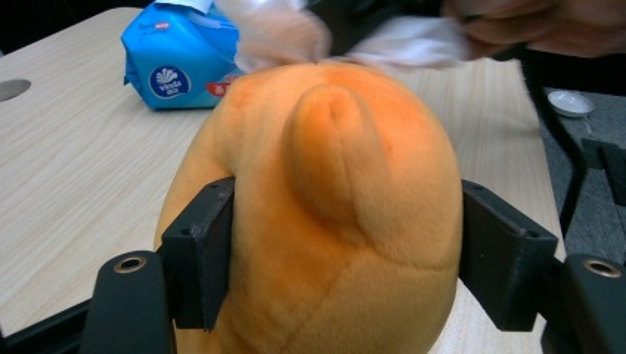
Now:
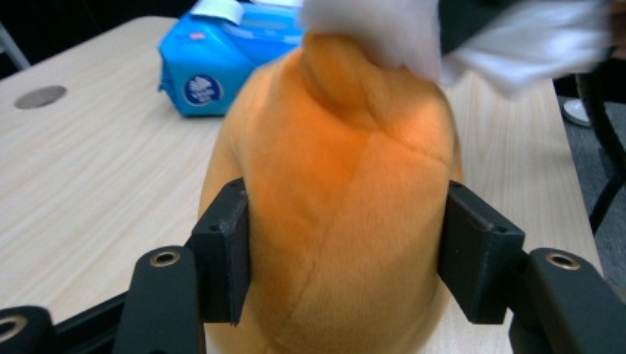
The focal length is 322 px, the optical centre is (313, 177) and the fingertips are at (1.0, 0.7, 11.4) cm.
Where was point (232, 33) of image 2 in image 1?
[199, 22]
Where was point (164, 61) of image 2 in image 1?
[128, 52]
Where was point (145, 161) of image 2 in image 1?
[110, 156]
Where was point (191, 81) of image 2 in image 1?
[157, 73]
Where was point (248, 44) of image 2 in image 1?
[215, 34]
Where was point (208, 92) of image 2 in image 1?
[176, 84]
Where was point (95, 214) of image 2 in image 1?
[55, 212]
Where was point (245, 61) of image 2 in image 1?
[212, 51]
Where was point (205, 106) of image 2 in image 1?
[174, 99]
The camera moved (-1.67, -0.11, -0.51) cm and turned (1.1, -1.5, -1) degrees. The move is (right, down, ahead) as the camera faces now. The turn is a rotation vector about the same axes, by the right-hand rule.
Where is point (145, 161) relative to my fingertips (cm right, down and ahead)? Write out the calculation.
Same point in image 1: (110, 156)
Lens distortion: small
Without the rotation = (110, 156) rotated by (-1.1, 1.5, 1) degrees = (122, 159)
Shift in x = 122 − 145 = -23 px
Pixels from centre = 122 − 313 = -191 px
Depth = (focal length × move right − pixels from centre × move ahead) ÷ shift = (322 × (-1.67) − (-191) × (-0.51)) ÷ (-23) = (-537.74 − 97.41) ÷ (-23) = -635.15 ÷ (-23) = 27.6 cm
Right of the camera = (x − centre x) × depth ÷ focal length = (145 − 313) × 27.6 ÷ 322 = -14.4 cm
Down from the camera = (y − centre y) × depth ÷ focal length = (161 − 177) × 27.6 ÷ 322 = -1.4 cm
From the fingertips = (right, down, depth) − fingertips = (-14.4, -1.4, 27.6) − (1.0, 0.7, 11.4) = (-15.4, -2.1, 16.2) cm
Would the fingertips close on that exact spot? no
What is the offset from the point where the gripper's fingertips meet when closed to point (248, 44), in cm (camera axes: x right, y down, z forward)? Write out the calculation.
Same point in image 1: (215, 34)
Lens distortion: small
Without the rotation = (215, 34) rotated by (-1.1, 1.5, 1) degrees = (227, 41)
Shift in x = 227 − 248 = -21 px
Pixels from centre = 227 − 313 = -86 px
Depth = (focal length × move right − pixels from centre × move ahead) ÷ shift = (322 × (-1.67) − (-86) × (-0.51)) ÷ (-21) = (-537.74 − 43.86) ÷ (-21) = -581.6 ÷ (-21) = 27.7 cm
Right of the camera = (x − centre x) × depth ÷ focal length = (248 − 313) × 27.7 ÷ 322 = -5.6 cm
Down from the camera = (y − centre y) × depth ÷ focal length = (44 − 177) × 27.7 ÷ 322 = -11.4 cm
From the fingertips = (right, down, depth) − fingertips = (-5.6, -11.4, 27.7) − (1.0, 0.7, 11.4) = (-6.6, -12.1, 16.3) cm
Would the fingertips close on that exact spot? no
